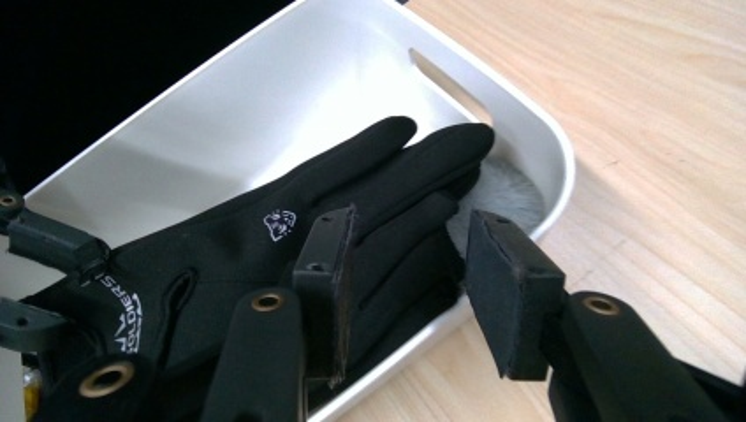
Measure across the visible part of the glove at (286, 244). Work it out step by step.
True size: about 20.2 cm
Edges: (44, 361), (489, 147)
Size in the image = sqrt((489 - 44)^2 + (361 - 147)^2) = 494 px
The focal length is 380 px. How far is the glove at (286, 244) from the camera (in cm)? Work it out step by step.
Depth = focal length * true size / size in the image = 380 * 20.2 / 494 = 15.5 cm
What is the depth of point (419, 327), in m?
0.135
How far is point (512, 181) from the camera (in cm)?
18.5
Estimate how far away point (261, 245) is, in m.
0.167
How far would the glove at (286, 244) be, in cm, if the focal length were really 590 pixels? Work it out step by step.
Depth = focal length * true size / size in the image = 590 * 20.2 / 494 = 24.1 cm
